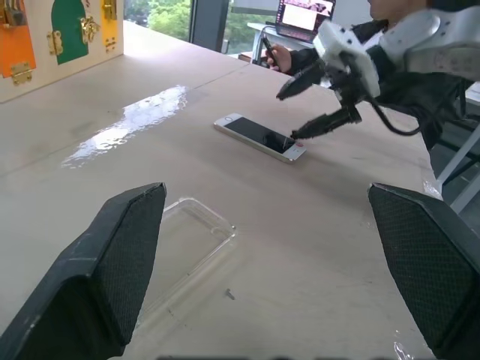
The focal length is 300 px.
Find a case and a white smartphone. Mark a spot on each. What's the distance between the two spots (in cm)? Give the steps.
Case: at (52, 39), depth: about 36.9 cm
White smartphone: at (235, 125), depth: about 38.3 cm
Gap across the image: about 25.6 cm
Depth gap = 38.3 - 36.9 = 1.4 cm
Total distance = sqrt(gap across the image^2 + depth gap^2) = sqrt(25.6^2 + 1.4^2) = 25.6 cm
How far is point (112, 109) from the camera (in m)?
0.37
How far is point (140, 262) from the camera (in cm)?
7.7
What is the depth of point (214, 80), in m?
0.51
